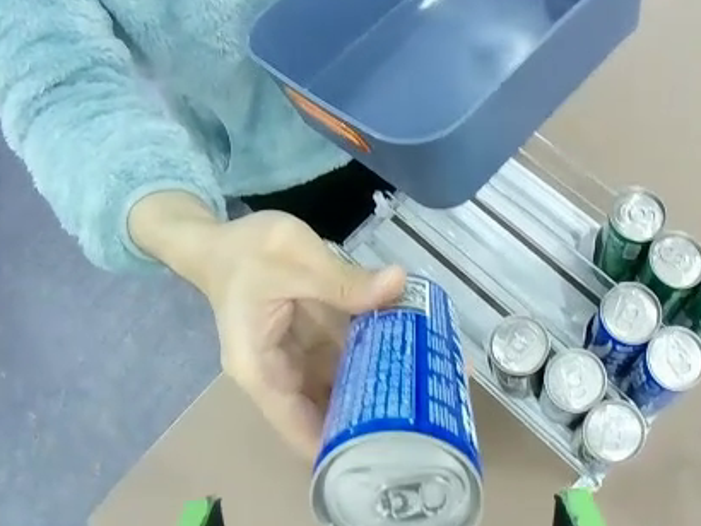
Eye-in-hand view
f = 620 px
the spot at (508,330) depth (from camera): 501mm
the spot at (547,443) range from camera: 571mm
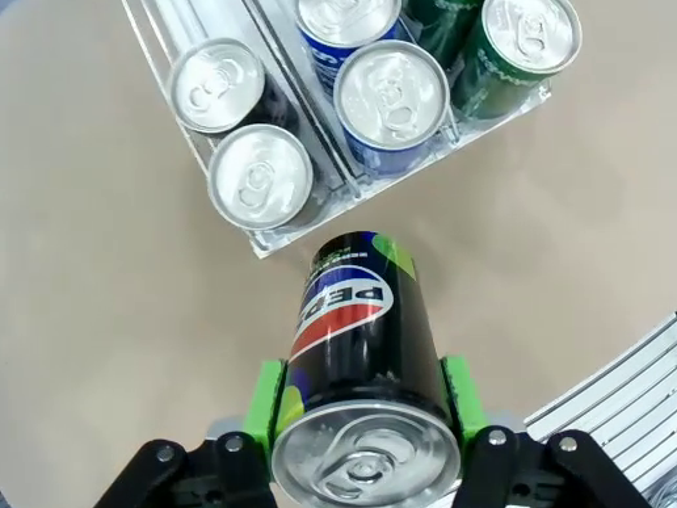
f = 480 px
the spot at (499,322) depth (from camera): 349mm
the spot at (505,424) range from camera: 112mm
